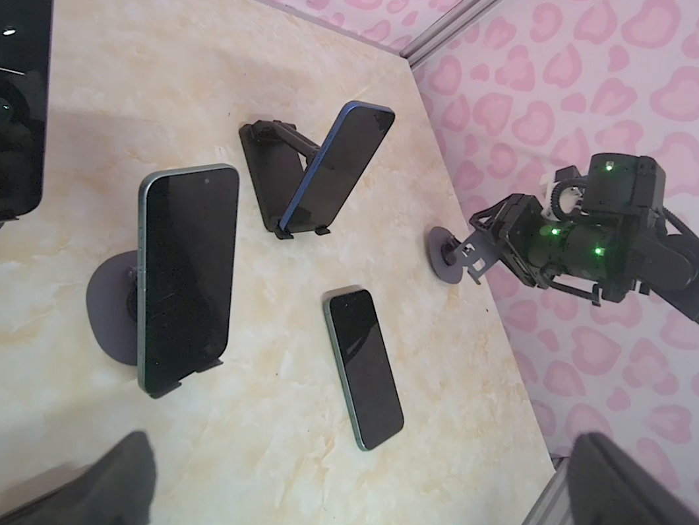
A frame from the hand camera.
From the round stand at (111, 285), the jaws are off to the right as seen in the photo.
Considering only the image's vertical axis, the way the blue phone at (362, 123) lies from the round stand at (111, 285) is up.
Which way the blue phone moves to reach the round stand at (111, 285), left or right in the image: left.
